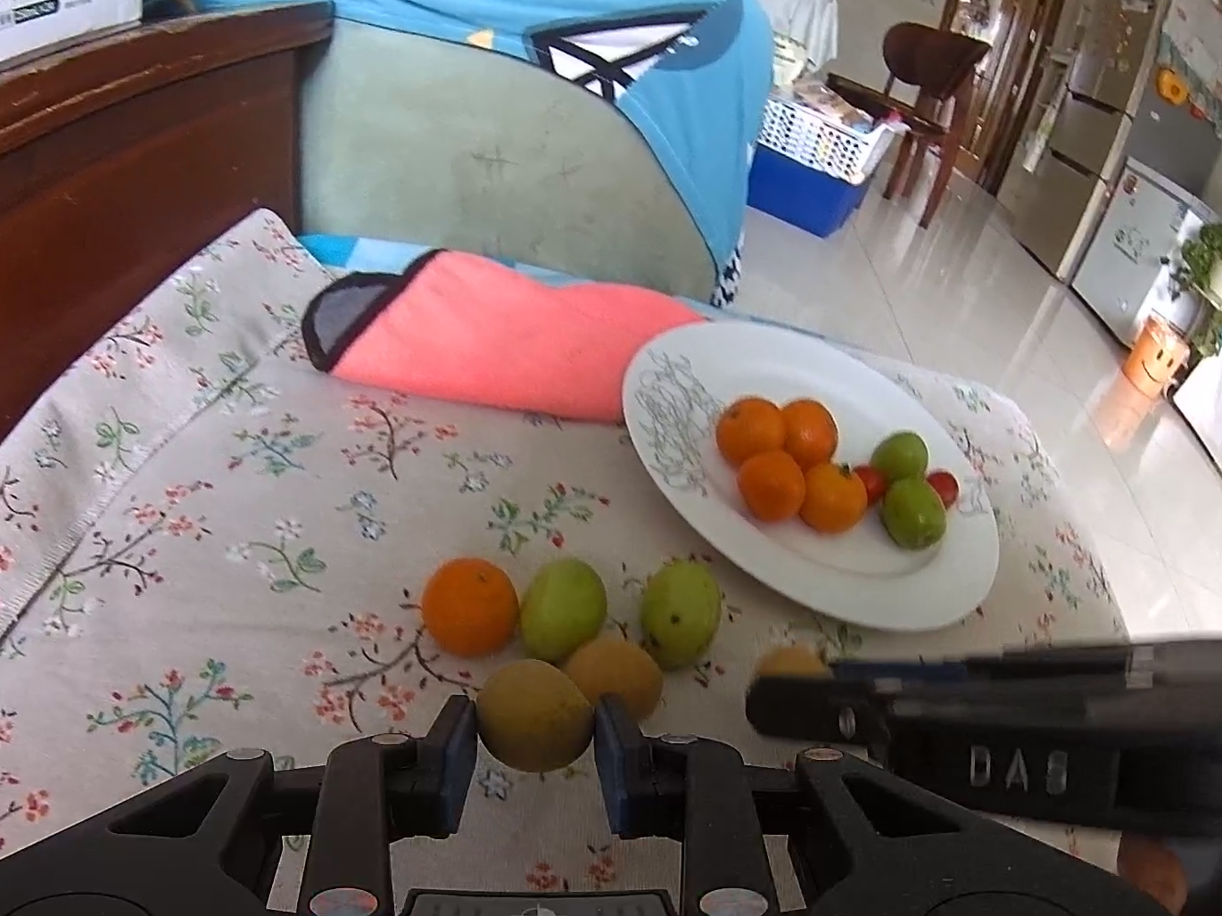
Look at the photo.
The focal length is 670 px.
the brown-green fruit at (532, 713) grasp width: 0.03m
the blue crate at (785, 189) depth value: 1.52m
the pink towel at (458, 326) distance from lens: 0.31m
